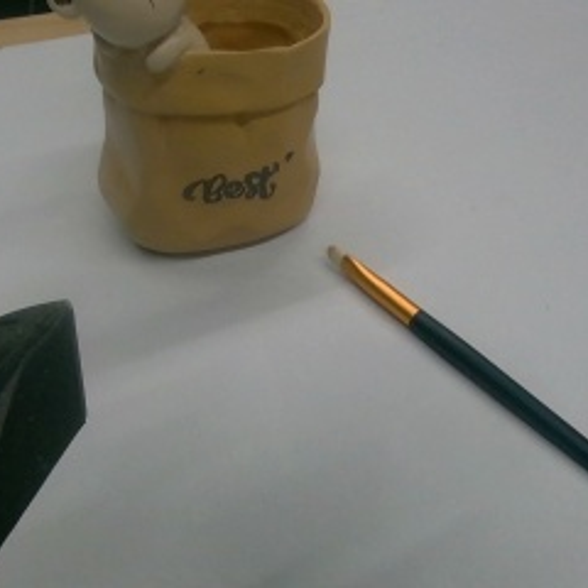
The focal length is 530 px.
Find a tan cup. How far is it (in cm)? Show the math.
Position in the image: (207, 170)
Opposite edges: (106, 127), (312, 127)
Apparent size = 312 - 106 = 206 px
Actual size ≈ 6.8 cm
Distance from the camera = focal length · actual size / apparent size = 530 · 6.8 / 206 = 17.5 cm
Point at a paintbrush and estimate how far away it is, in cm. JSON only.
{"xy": [456, 351], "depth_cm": 17.1}
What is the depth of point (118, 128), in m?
0.169
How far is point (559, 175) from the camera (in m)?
0.246
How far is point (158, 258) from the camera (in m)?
0.198
